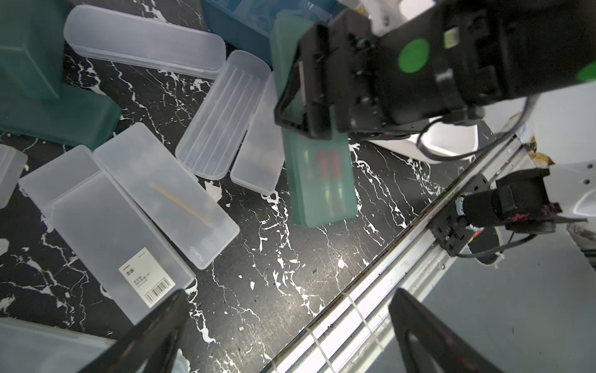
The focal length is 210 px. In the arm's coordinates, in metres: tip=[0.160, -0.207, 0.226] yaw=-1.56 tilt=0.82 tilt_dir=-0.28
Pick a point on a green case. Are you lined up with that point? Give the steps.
Green case: pixel (77, 119)
Going straight down, the gripper lands at: (246, 267)
Gap right in the picture ~ -0.220 m
Gap up in the picture ~ 0.168 m
Picture right, in the arm's axes = (cos(yaw), sin(yaw)) = (cos(-1.56), sin(-1.56)) = (0.011, -1.000)
Picture up, in the arm's axes = (-sin(yaw), cos(yaw)) = (1.000, 0.011)
Move = gap right * picture right + gap up * picture up = -0.220 * (0.011, -1.000) + 0.168 * (1.000, 0.011) = (0.166, 0.222) m
Target = tip + move = (0.160, -0.207) + (0.166, 0.222) = (0.326, 0.015) m
Length of the move = sqrt(0.166**2 + 0.222**2) = 0.277 m
Lined up (within 0.02 m)? 0.277 >= 0.02, so no
